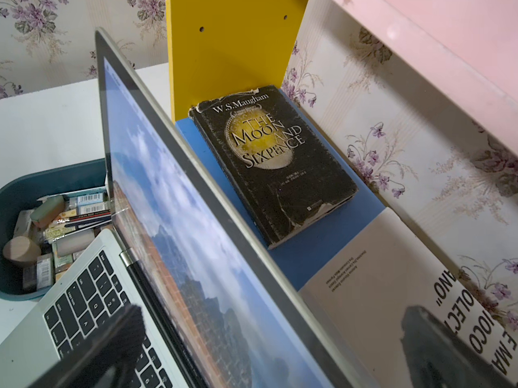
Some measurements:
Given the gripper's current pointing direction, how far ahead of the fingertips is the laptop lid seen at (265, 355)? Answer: 1.9 cm.
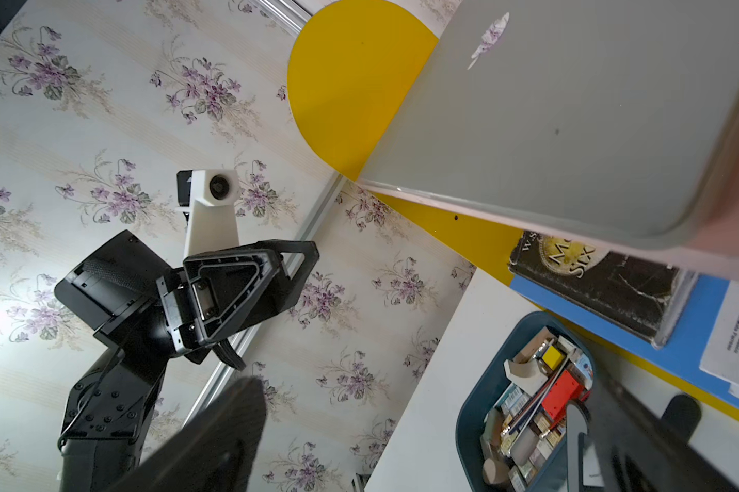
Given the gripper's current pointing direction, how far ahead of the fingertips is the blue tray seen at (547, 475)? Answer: 17.4 cm.
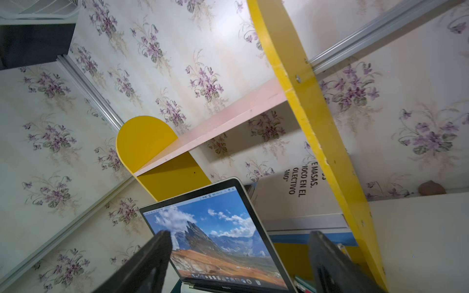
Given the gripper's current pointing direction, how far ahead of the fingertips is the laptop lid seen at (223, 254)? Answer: 11.8 cm.
